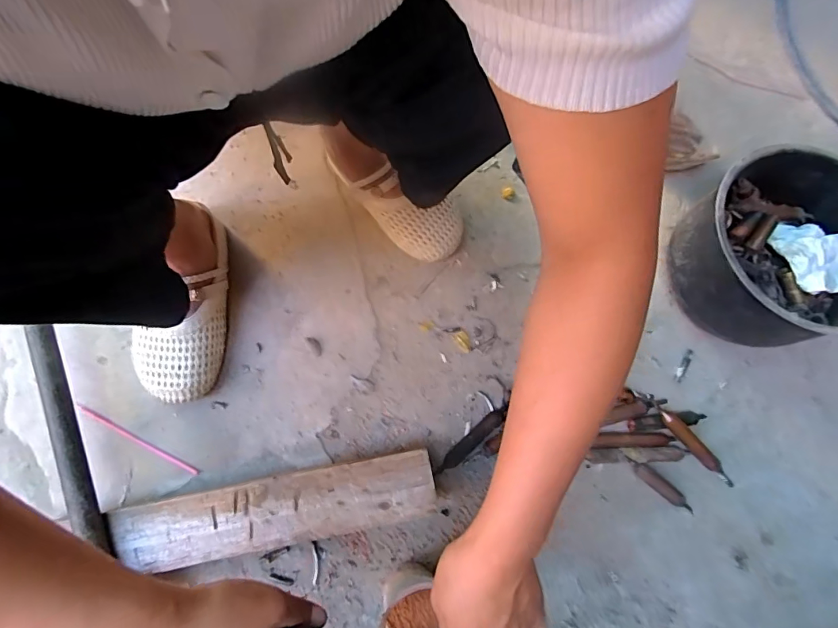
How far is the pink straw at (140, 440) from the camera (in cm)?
54.8
